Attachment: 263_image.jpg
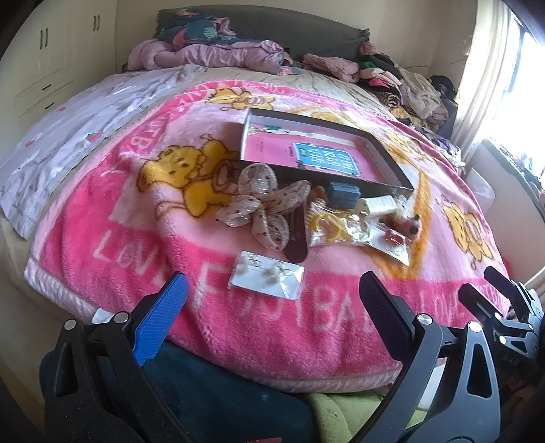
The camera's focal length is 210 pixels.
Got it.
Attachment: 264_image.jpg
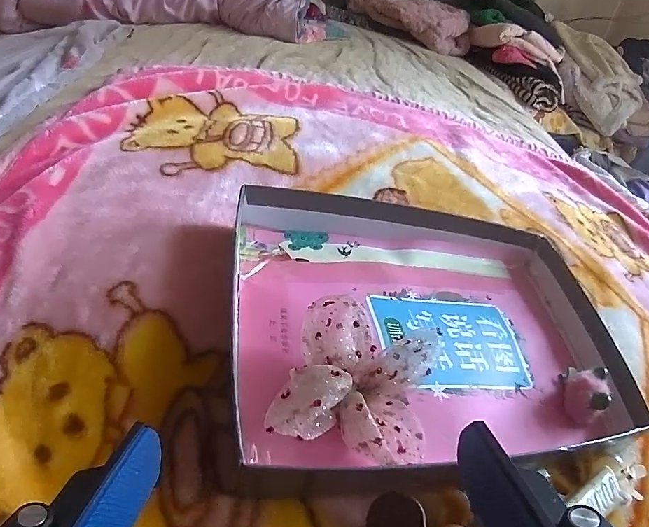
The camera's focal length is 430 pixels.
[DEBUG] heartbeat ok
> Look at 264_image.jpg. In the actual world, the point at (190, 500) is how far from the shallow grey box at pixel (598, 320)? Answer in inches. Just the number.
13.6
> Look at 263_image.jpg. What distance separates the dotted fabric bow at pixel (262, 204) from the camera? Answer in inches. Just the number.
9.7
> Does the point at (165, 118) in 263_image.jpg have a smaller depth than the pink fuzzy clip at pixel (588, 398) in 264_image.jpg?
no
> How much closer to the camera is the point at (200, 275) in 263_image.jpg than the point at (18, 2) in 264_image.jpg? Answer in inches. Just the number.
28.0
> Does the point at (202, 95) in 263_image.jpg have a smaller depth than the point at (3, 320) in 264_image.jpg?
no
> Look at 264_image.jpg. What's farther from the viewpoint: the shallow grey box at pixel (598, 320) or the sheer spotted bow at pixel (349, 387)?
shallow grey box
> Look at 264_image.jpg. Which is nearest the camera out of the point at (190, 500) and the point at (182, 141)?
point at (190, 500)
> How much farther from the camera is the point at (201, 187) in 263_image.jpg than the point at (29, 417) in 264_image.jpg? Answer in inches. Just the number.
3.4
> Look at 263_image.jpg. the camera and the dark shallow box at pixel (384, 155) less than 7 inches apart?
no
